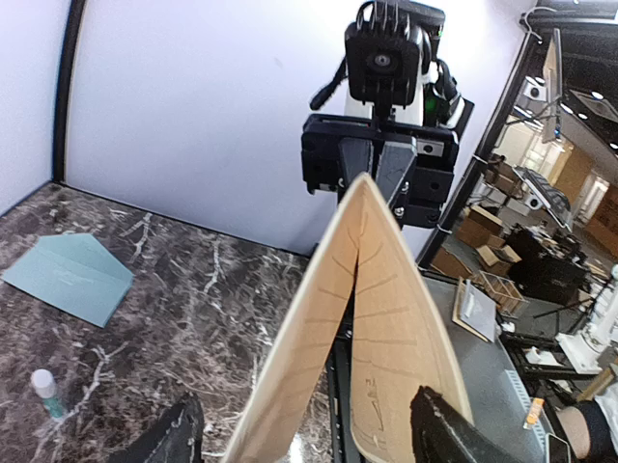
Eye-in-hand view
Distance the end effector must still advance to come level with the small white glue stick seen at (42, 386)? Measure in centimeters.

9.1 cm

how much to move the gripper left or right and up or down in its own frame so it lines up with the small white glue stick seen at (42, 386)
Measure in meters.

left: 0.263 m, down: 0.151 m

